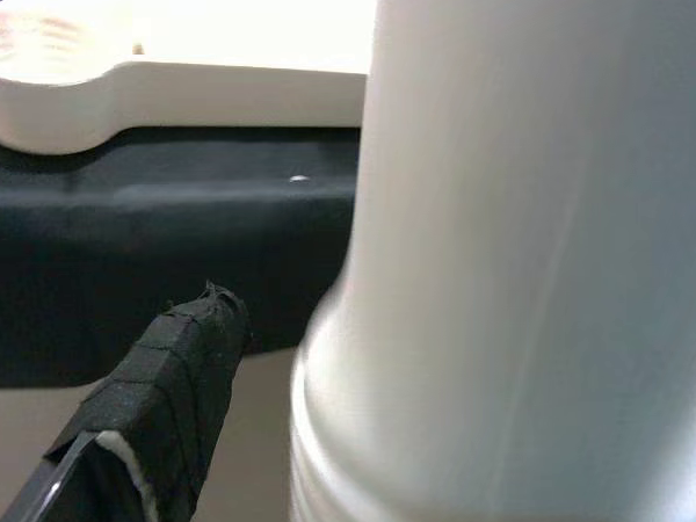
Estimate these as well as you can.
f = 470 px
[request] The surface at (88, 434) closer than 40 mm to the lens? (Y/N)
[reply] N
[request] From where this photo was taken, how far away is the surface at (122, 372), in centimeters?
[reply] about 7.1 cm
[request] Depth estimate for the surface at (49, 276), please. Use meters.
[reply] about 0.156 m
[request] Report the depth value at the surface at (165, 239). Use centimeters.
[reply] about 16.5 cm
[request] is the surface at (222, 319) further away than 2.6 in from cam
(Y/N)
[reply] Y
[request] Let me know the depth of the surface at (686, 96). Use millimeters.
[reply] about 81 mm
